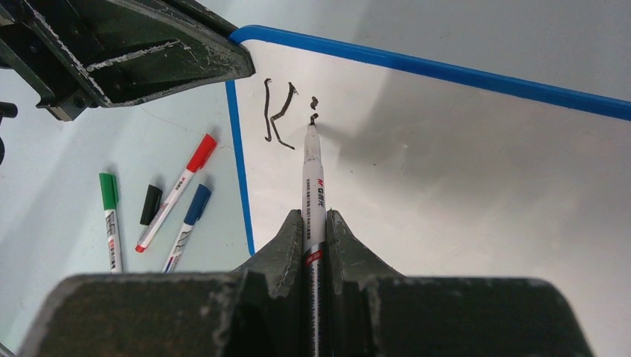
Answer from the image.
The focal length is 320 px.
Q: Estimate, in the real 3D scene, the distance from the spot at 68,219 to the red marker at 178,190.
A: ~14.5 cm
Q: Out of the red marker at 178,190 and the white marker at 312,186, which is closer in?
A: I'd say the white marker.
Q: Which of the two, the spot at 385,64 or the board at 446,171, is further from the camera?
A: The board at 446,171 is further away.
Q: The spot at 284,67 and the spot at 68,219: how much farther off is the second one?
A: Close to 19.8 cm.
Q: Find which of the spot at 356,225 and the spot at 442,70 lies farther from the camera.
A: The spot at 356,225 is deeper.
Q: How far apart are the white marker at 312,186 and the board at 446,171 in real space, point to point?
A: Close to 7.4 cm.
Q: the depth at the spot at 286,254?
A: Roughly 9.1 cm from the viewpoint.
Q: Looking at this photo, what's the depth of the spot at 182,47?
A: The camera is 15.8 cm from the spot at 182,47.
